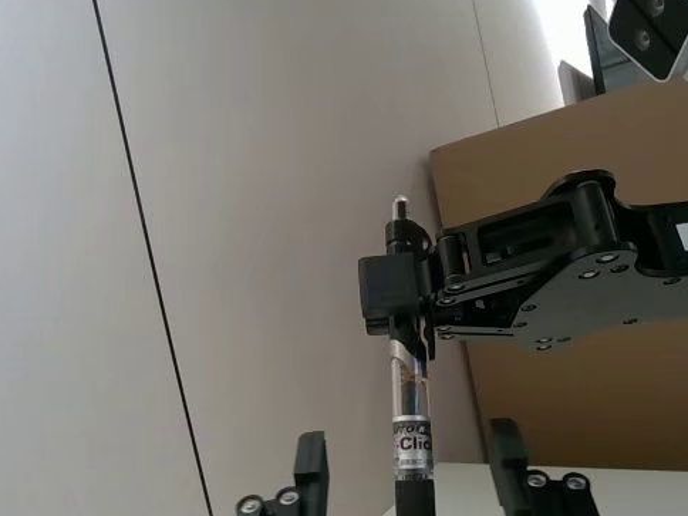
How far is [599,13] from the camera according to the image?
221.3 centimetres

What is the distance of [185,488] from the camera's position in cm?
55.1

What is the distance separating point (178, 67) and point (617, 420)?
836 mm

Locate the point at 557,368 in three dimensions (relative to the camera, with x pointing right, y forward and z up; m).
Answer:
(0.368, 0.940, -0.191)

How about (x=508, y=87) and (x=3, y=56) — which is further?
(x=508, y=87)

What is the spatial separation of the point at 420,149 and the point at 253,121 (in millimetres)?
410

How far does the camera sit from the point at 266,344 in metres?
0.661

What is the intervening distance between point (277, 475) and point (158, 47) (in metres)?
0.487

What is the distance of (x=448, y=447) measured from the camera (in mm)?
945

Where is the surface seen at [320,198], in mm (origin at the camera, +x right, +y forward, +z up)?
(-31, 777, 82)

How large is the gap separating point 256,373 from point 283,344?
55 millimetres

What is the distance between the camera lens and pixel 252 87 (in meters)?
0.707

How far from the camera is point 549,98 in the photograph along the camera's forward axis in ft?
5.503

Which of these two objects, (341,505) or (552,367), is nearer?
(341,505)

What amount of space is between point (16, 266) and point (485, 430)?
0.857 metres

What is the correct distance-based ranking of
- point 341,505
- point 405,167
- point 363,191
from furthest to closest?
point 405,167
point 363,191
point 341,505

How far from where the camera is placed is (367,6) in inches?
37.46

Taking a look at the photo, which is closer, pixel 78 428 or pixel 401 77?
pixel 78 428

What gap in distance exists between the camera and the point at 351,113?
2.842 ft

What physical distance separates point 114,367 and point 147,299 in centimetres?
7.1

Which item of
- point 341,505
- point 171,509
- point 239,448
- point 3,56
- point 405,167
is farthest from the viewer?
point 405,167

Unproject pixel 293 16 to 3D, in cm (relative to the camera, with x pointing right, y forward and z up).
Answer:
(-7.0, 79.1, 33.9)

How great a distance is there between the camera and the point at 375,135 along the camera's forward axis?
0.912 m
